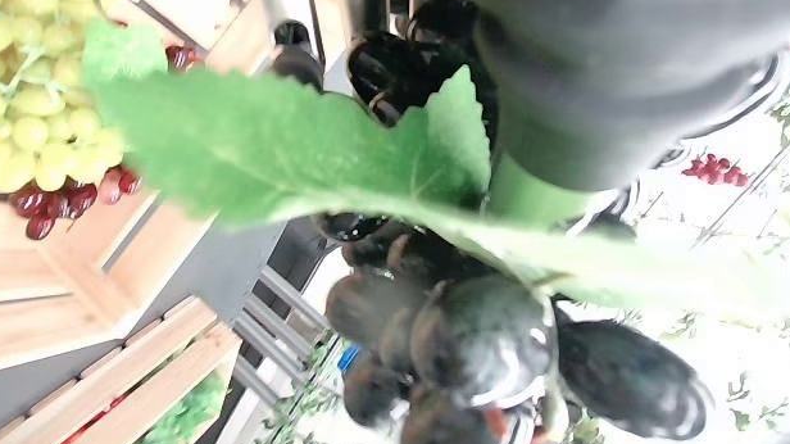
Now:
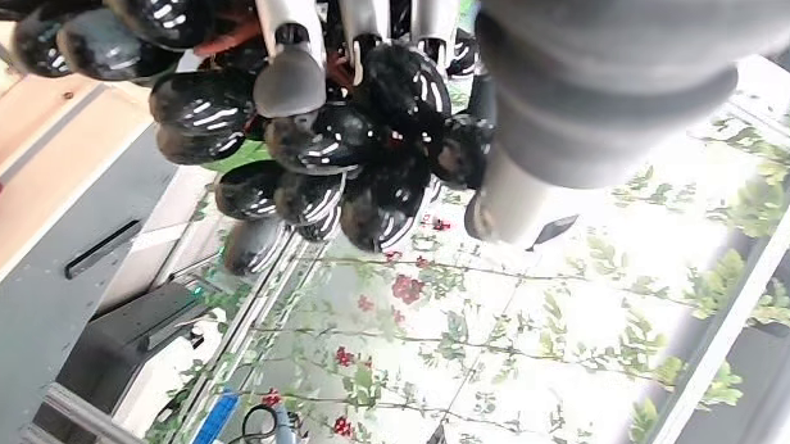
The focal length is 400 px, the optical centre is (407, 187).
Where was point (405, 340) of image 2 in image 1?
hidden
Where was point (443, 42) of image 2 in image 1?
moved
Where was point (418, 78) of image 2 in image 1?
moved
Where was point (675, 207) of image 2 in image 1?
out of view
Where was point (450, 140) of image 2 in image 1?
moved
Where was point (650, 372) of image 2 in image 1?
out of view
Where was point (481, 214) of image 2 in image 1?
moved
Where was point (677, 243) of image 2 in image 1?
out of view
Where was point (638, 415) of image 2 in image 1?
out of view
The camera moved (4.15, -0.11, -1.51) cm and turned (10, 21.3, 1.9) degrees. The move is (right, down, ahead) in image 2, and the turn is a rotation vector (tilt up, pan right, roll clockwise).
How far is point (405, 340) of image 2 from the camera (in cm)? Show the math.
Same point in image 1: hidden, so can't triangulate
Depth by eye ≈ 94.3 cm
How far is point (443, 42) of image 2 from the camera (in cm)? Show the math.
Same point in image 1: it moved, so can't triangulate
Depth by eye ≈ 14.1 cm
